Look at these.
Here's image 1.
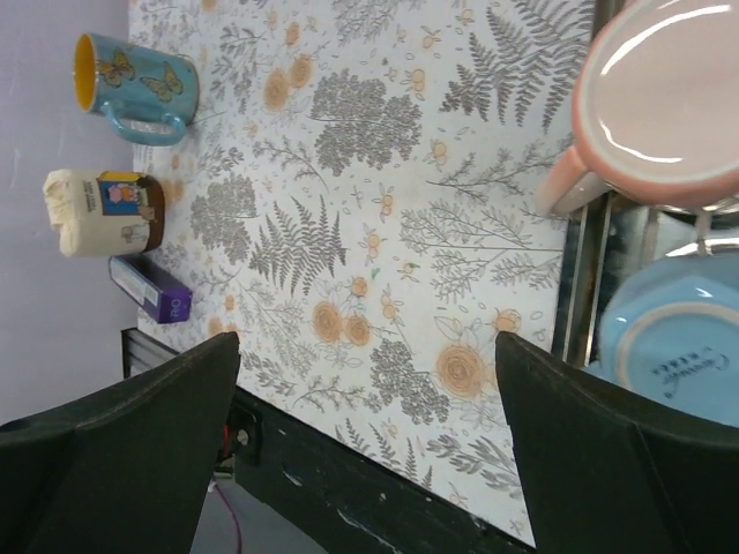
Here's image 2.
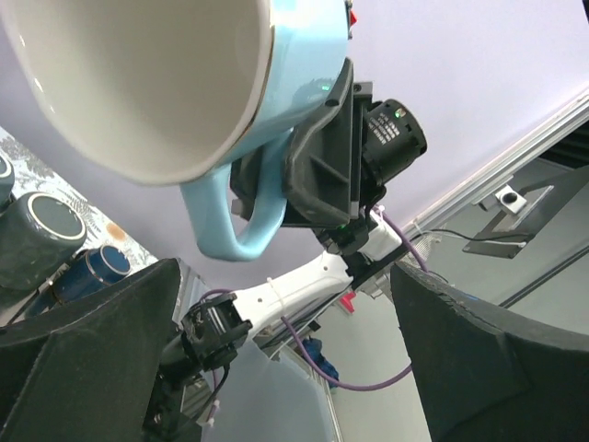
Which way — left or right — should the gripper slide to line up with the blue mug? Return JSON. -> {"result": "left"}
